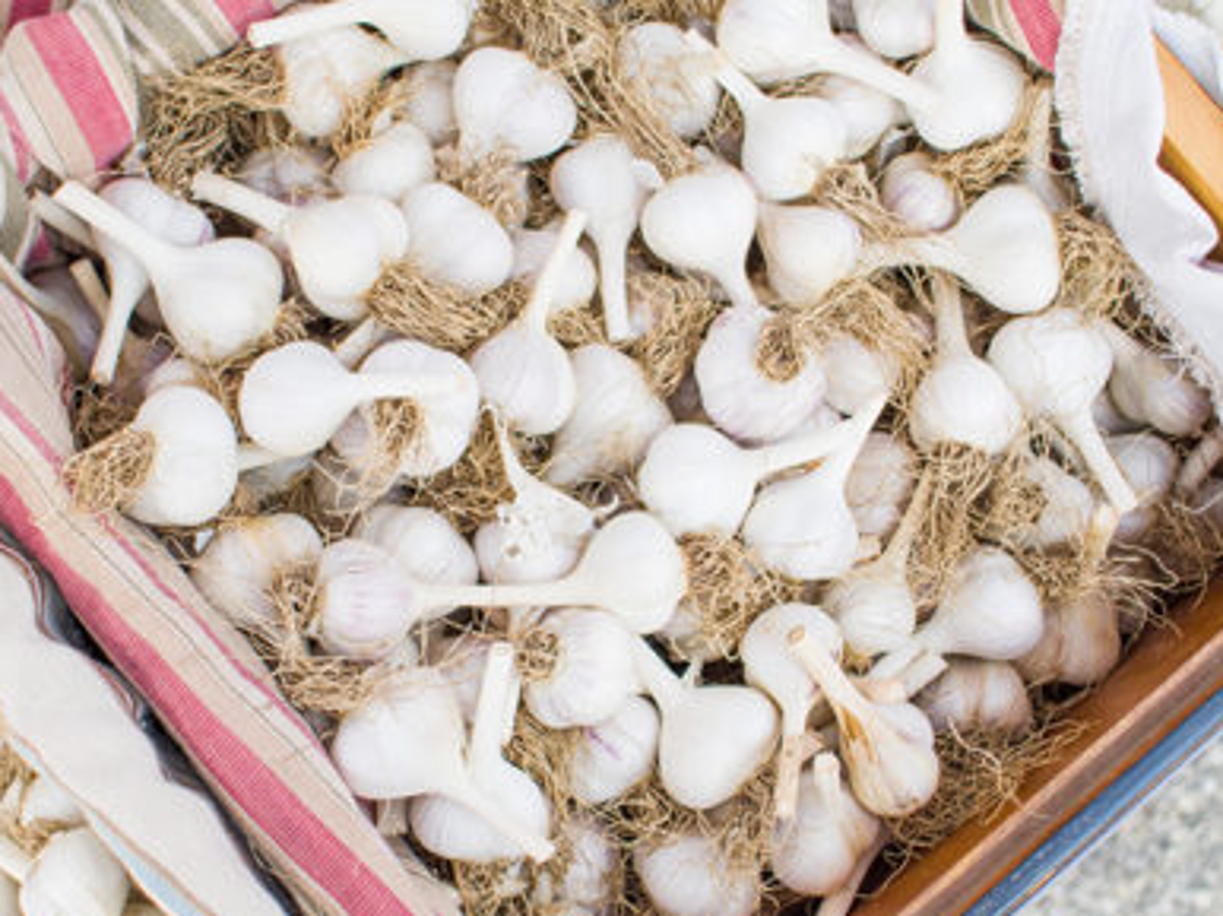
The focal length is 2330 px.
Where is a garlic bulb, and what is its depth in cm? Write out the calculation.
Position in the image: (961, 388)
Edge pixels: (936, 277), (974, 448)
Size in pixels = sqrt((974 - 936)^2 + (448 - 277)^2) = 175 px
Physical size ≈ 6.7 cm
Depth = focal length * physical size / size in pixels = 2330 * 6.7 / 175 = 89.2 cm
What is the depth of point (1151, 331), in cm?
93.9
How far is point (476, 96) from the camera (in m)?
0.89
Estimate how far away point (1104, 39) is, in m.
0.89
